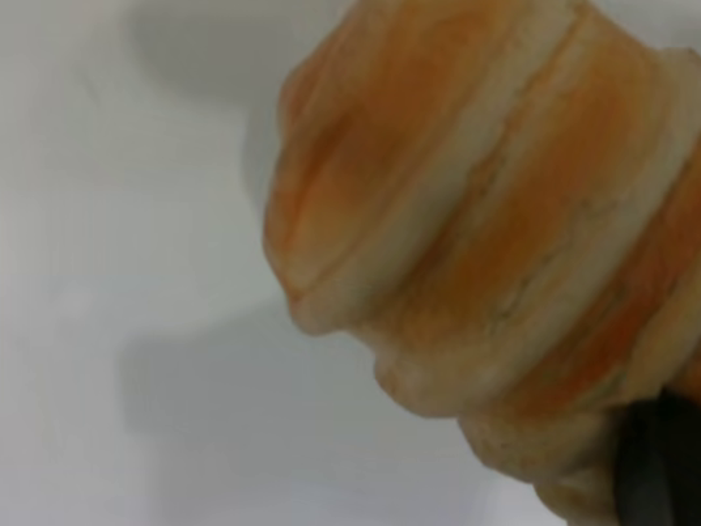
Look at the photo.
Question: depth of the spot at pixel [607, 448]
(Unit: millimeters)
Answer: 109

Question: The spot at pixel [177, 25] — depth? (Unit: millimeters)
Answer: 180

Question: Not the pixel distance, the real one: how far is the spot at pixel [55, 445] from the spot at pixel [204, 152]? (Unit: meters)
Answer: 0.082

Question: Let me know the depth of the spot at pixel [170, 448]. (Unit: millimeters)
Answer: 204

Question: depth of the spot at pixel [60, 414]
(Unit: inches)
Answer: 7.9

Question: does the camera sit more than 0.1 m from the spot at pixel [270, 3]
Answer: Yep

